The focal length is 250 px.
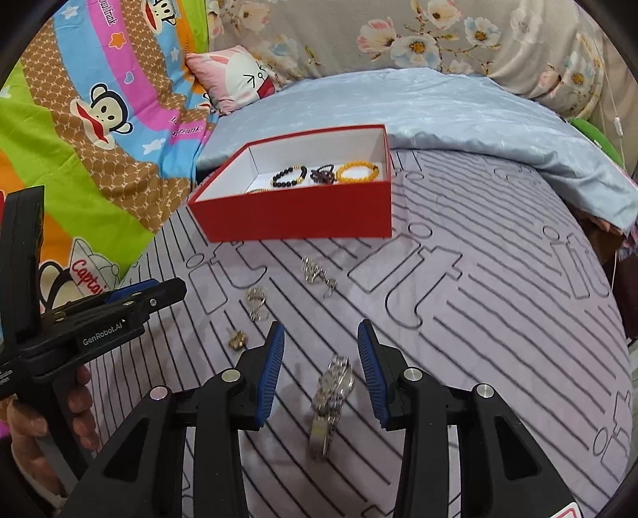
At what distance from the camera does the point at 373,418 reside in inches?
5.62

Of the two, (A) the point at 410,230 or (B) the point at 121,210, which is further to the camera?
(B) the point at 121,210

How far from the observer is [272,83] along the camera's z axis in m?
0.911

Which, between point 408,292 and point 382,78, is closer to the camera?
point 408,292

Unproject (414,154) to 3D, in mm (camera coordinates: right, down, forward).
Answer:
(158, -190, 360)

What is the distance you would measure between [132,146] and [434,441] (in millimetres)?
695

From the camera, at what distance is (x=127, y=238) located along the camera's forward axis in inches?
13.86

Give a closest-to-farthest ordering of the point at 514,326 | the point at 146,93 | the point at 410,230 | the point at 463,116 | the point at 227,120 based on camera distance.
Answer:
the point at 514,326 → the point at 410,230 → the point at 463,116 → the point at 146,93 → the point at 227,120

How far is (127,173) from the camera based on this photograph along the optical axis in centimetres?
38.7

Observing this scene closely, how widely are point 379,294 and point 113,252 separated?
1.367 feet

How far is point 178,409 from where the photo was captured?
6.2cm

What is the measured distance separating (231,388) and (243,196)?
20.3 centimetres

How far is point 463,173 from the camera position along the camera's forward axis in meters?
0.300

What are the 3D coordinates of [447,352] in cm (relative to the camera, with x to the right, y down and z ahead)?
(9.5, 6.3, 16.0)

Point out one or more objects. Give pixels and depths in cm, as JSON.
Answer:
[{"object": "red box", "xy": [295, 216], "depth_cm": 24.5}, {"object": "silver watch", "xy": [333, 393], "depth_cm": 15.1}]

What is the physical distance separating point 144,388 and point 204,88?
1.042m

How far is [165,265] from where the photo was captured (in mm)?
295

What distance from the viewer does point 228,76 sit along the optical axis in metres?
0.706
